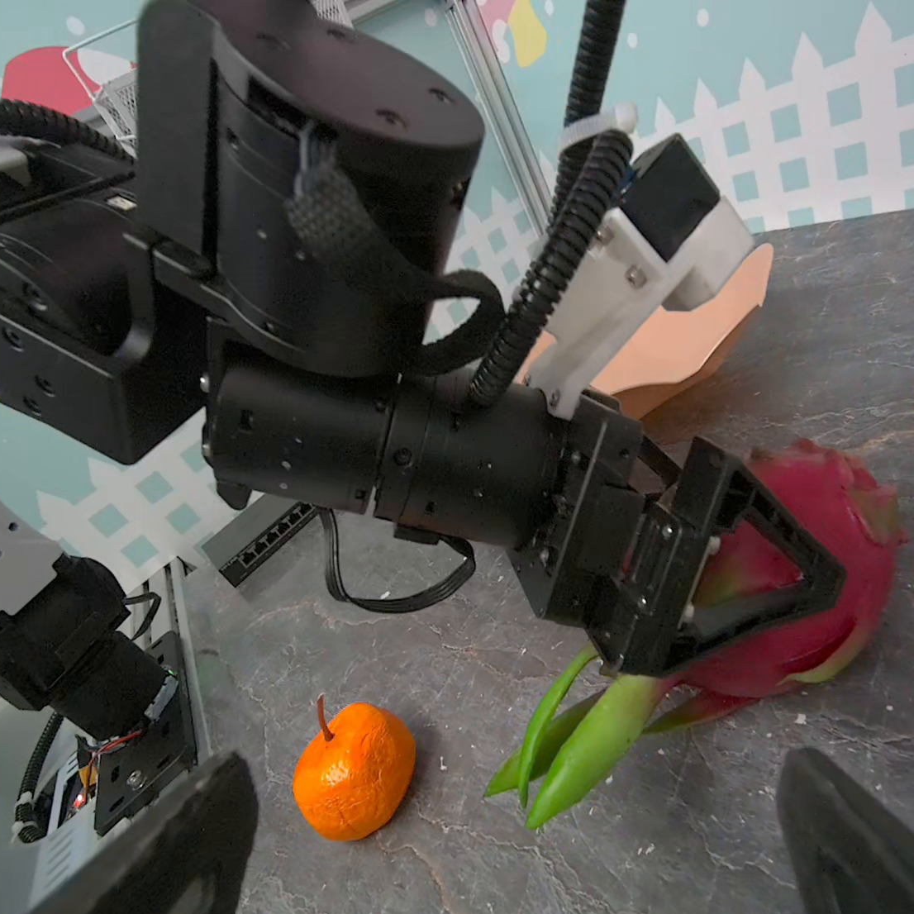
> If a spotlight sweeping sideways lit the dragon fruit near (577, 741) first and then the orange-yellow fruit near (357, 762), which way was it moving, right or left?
left
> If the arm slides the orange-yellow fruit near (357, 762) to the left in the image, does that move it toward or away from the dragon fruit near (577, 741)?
away from
